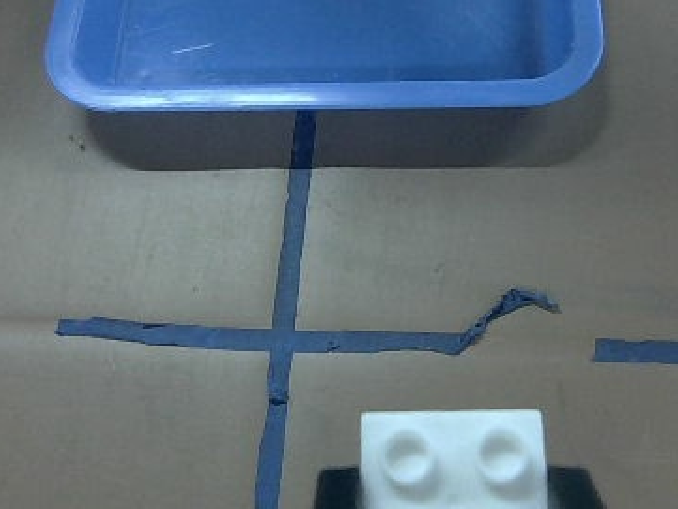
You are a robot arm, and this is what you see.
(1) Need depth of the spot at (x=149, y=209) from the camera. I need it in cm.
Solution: 41.8
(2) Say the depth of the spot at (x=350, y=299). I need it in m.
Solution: 0.390
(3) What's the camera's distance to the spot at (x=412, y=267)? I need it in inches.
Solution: 15.5
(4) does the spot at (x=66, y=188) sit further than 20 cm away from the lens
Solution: Yep.
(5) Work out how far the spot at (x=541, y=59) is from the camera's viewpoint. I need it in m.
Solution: 0.425
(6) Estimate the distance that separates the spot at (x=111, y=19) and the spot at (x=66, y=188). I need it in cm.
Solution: 9.5
